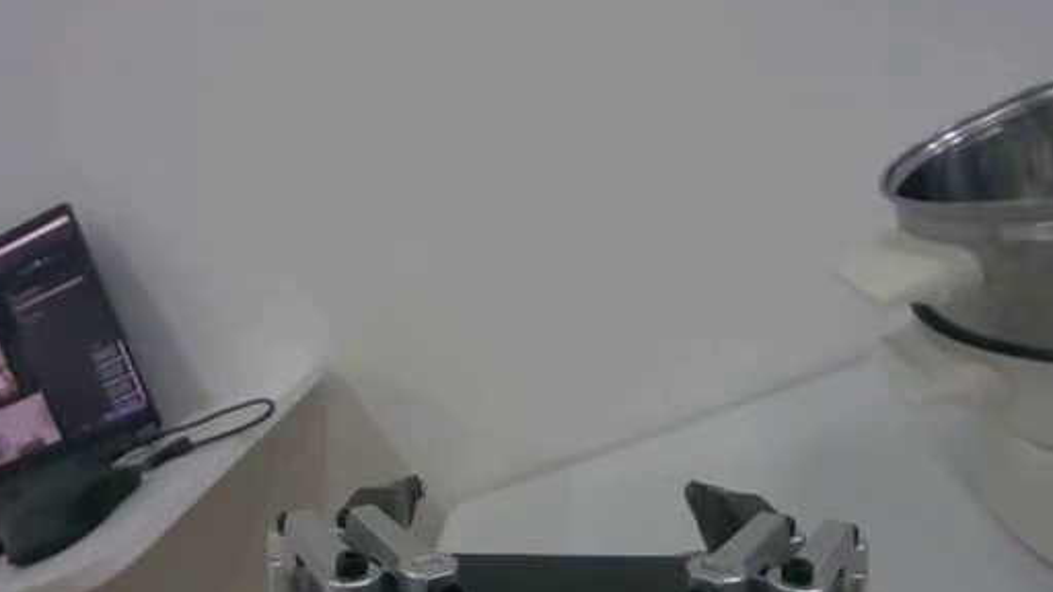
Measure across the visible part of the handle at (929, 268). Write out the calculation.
Real span: about 7.0 cm
Edge pixels: (840, 268), (979, 268)
Apparent span = 979 - 840 = 139 px
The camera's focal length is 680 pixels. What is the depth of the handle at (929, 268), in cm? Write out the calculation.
Depth = focal length * real span / apparent span = 680 * 7.0 / 139 = 34.2 cm
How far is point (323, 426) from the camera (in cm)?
74.3
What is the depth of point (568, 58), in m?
0.615
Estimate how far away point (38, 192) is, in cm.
71.1
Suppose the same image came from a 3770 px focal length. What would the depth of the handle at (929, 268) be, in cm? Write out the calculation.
Depth = focal length * real span / apparent span = 3770 * 7.0 / 139 = 189.9 cm
